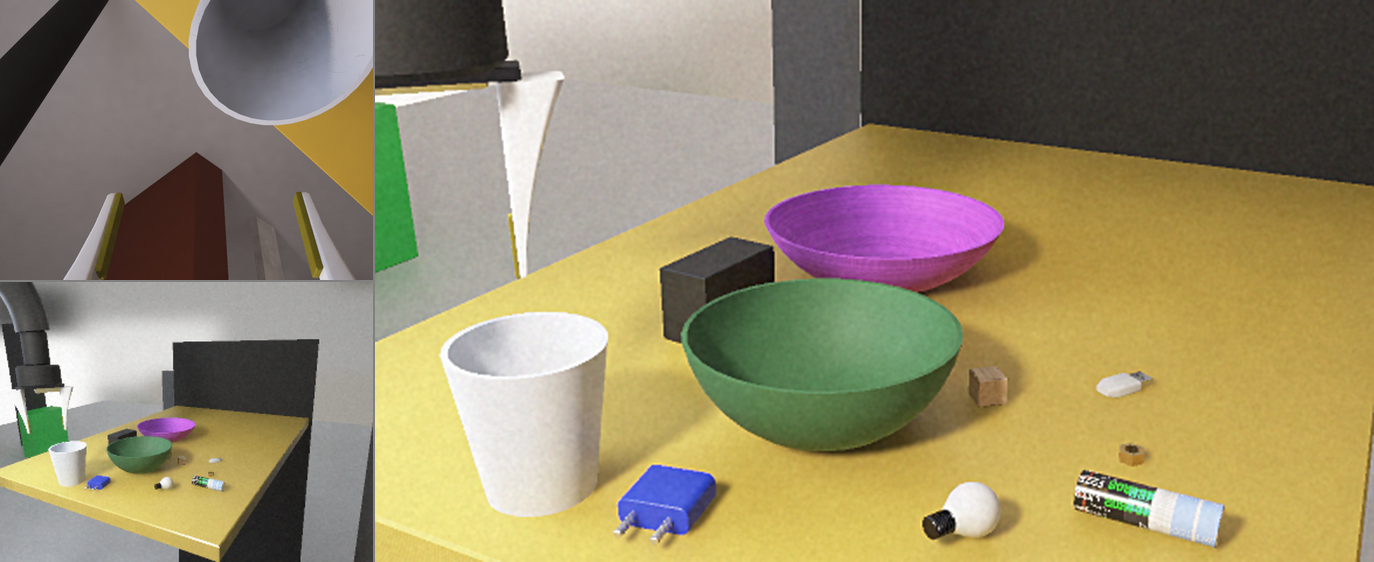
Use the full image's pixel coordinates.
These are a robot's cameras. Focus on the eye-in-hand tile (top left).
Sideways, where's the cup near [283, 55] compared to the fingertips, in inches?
Right: 1.7 in.
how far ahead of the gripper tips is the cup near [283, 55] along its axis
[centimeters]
Approx. 9.5 cm.
